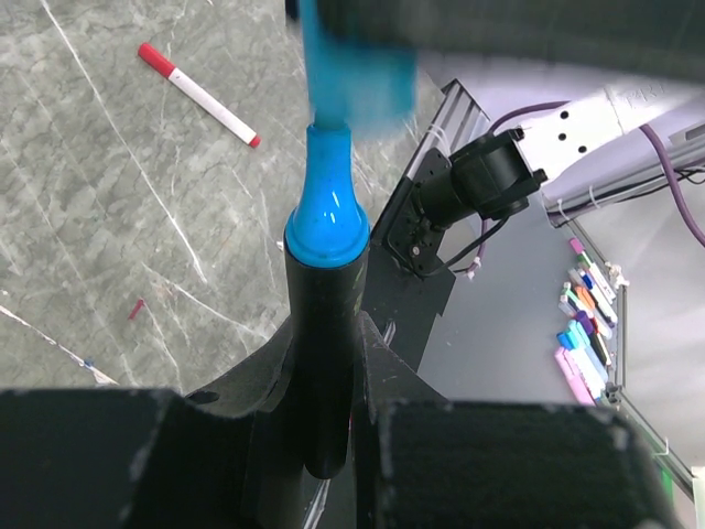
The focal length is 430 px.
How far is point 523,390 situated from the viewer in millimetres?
561

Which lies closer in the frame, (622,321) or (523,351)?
(523,351)

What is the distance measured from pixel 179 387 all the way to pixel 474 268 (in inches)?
15.61

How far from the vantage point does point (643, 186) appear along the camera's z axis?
676mm

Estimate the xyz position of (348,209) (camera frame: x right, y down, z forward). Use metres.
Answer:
(0.000, -0.010, 0.078)

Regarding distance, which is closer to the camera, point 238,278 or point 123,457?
point 123,457

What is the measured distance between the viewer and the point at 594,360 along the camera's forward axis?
0.689m

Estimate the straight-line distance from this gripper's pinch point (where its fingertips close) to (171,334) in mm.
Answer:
209

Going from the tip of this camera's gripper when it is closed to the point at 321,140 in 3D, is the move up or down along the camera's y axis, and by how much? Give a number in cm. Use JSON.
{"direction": "up", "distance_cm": 3.8}

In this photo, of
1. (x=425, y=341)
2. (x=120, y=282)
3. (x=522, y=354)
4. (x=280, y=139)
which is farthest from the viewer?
(x=522, y=354)

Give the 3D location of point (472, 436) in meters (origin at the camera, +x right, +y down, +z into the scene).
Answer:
(0.009, 0.013, 0.033)

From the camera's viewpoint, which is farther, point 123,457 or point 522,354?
point 522,354

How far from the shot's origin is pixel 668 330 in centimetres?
102.6

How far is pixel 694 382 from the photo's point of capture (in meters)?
1.111

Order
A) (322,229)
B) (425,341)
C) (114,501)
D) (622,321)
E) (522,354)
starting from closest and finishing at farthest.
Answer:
(114,501), (322,229), (425,341), (522,354), (622,321)

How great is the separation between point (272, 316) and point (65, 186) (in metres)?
0.180

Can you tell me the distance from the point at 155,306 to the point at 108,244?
0.182 ft

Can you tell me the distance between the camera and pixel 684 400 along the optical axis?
1.166m

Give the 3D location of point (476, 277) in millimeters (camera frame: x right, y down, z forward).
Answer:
(166, 13, 572)

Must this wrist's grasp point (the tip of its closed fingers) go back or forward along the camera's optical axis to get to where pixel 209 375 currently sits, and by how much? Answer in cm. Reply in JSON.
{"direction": "forward", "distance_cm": 17.3}

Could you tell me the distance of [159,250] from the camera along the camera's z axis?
327mm

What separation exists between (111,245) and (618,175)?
0.742 m

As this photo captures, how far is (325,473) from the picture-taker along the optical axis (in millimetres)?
125

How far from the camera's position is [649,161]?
0.668 m

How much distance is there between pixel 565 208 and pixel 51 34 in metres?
0.758

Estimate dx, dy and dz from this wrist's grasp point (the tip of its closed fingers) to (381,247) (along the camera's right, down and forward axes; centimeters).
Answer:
(4.0, -3.9, 32.6)

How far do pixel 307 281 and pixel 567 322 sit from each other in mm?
712
